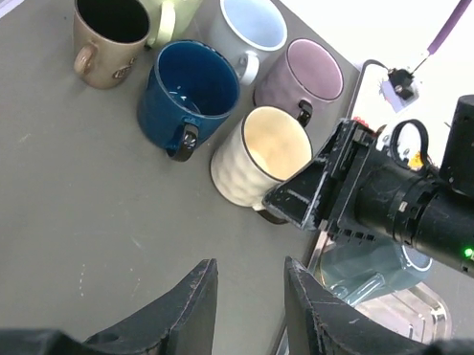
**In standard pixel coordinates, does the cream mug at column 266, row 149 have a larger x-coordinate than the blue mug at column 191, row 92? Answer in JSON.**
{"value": "yes"}

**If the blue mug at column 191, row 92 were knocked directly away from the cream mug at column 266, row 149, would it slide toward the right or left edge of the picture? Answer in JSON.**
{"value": "left"}

